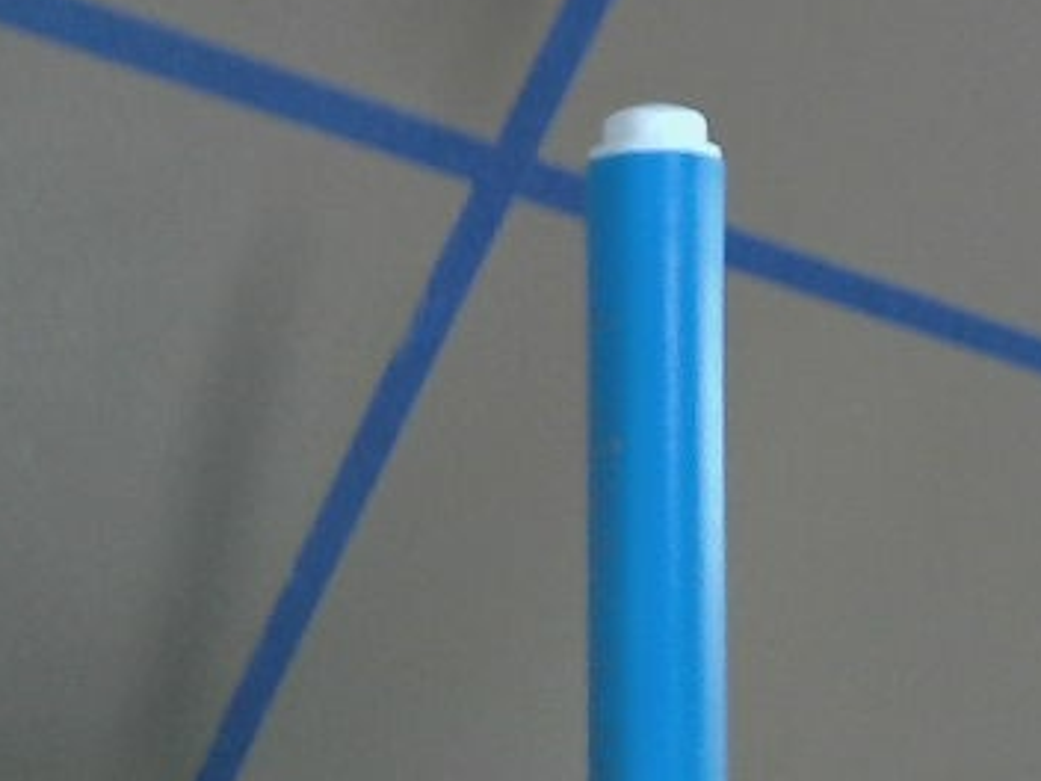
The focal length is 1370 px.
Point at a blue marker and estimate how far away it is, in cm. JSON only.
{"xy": [660, 720], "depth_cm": 14.0}
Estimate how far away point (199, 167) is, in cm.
27.0
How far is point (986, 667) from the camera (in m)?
0.420
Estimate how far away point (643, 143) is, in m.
0.142
